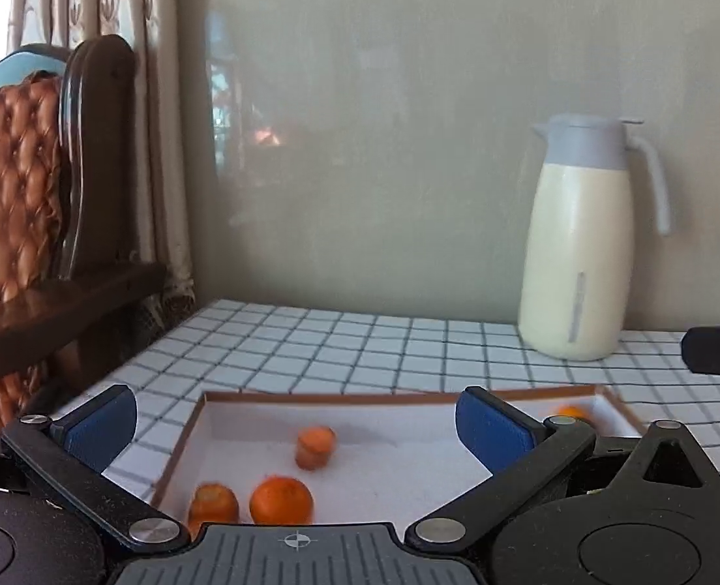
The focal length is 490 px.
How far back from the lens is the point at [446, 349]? Close to 56.5 centimeters.
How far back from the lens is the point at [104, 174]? Close to 58.8 centimeters.
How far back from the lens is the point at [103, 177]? Close to 58.5 centimeters.
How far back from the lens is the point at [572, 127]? Close to 47.6 centimeters.
